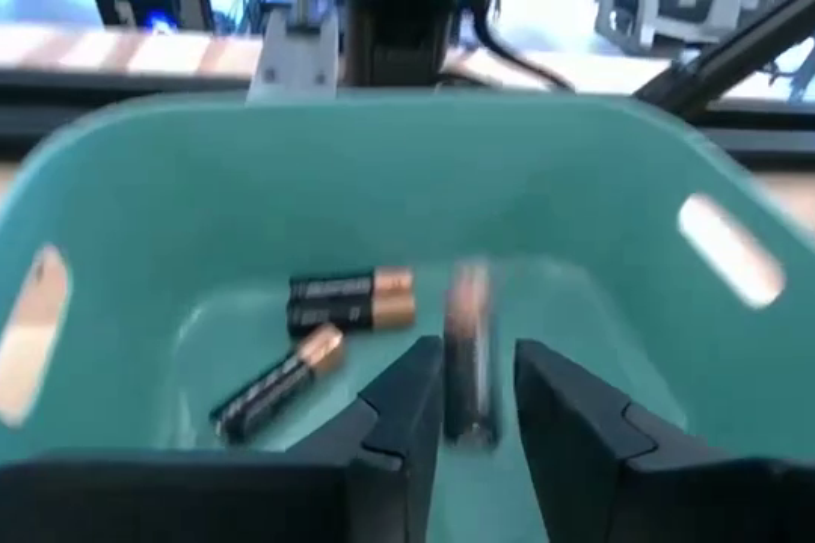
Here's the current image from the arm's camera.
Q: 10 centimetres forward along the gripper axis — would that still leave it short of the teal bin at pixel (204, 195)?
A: No
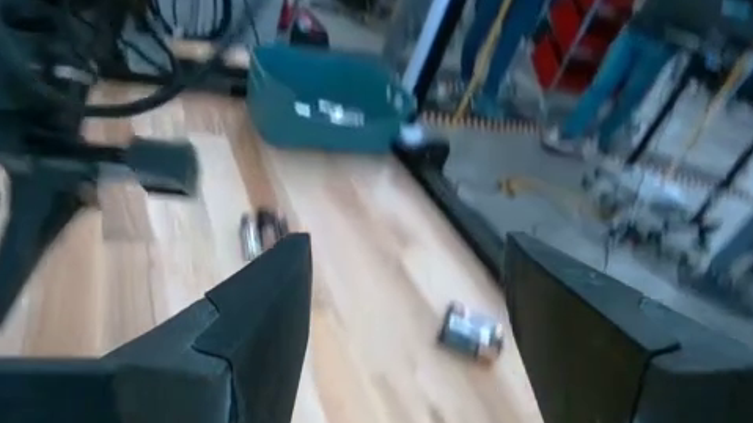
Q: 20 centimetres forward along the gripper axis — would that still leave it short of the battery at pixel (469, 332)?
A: Yes
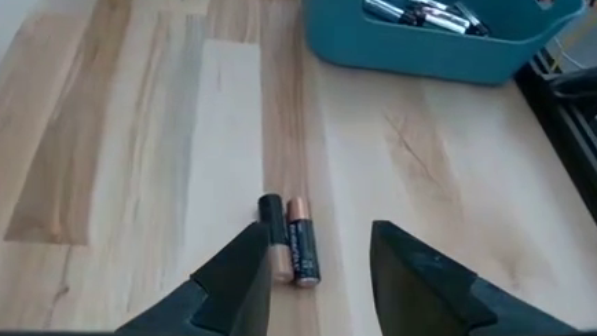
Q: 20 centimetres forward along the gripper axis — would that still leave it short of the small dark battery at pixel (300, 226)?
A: No
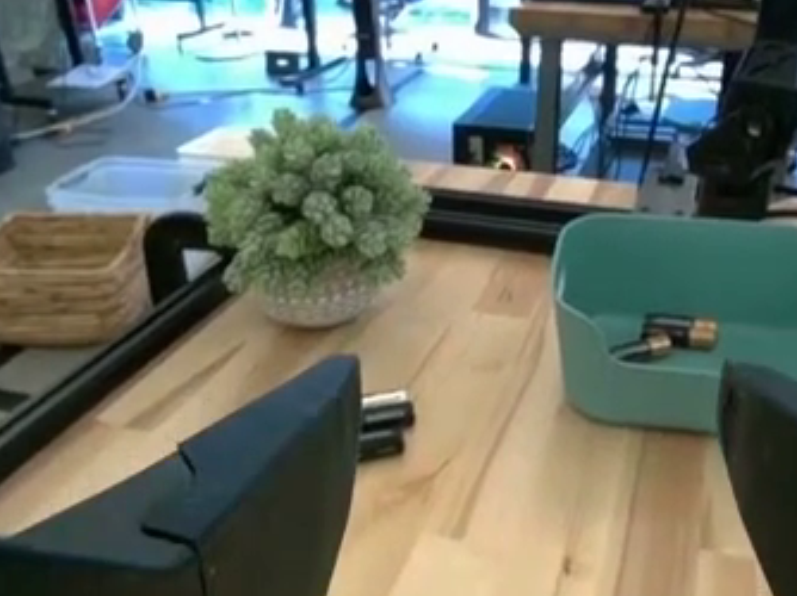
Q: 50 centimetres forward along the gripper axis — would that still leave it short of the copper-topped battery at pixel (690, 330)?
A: No
